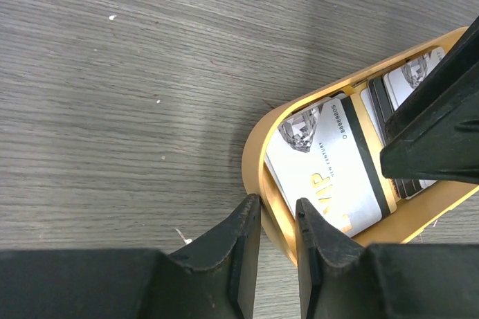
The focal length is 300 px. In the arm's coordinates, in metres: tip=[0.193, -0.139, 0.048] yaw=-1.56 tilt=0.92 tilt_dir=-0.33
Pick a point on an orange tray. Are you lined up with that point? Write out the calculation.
Orange tray: pixel (254, 149)
Going straight down, the gripper lands at: (276, 203)
Gap right in the image: about -0.010 m
Gap up in the image: about 0.027 m
Image right, in the arm's axes = (cos(yaw), sin(yaw)) = (cos(-1.56), sin(-1.56)) = (0.011, -1.000)
Image up, in the arm's axes = (-sin(yaw), cos(yaw)) = (1.000, 0.011)
Move = gap right * image right + gap up * image up = -0.010 * (0.011, -1.000) + 0.027 * (1.000, 0.011) = (0.027, 0.010) m
Target = tip + move = (0.193, -0.139) + (0.027, 0.010) = (0.220, -0.129) m
Length of the move = sqrt(0.027^2 + 0.010^2) = 0.029 m
Lined up (within 0.02 m)? 0.029 >= 0.02, so no
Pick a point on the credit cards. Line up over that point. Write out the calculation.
Credit cards: pixel (327, 166)
Going straight down, the gripper lands at: (276, 203)
Gap right in the image: about 0.043 m
Gap up in the image: about 0.019 m
Image right, in the arm's axes = (cos(yaw), sin(yaw)) = (cos(-1.56), sin(-1.56)) = (0.011, -1.000)
Image up, in the arm's axes = (-sin(yaw), cos(yaw)) = (1.000, 0.011)
Move = gap right * image right + gap up * image up = 0.043 * (0.011, -1.000) + 0.019 * (1.000, 0.011) = (0.019, -0.043) m
Target = tip + move = (0.193, -0.139) + (0.019, -0.043) = (0.212, -0.182) m
Length of the move = sqrt(0.019^2 + (-0.043)^2) = 0.047 m
Lined up to begin with (within 0.02 m)? 0.047 >= 0.02, so no
